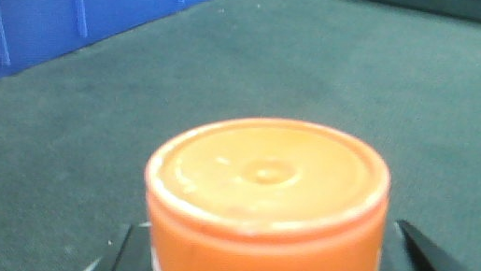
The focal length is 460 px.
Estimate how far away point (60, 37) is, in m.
0.484
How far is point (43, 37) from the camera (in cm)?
46.4
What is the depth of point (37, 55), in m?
0.466
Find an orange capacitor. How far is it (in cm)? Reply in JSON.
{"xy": [267, 207], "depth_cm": 7.1}
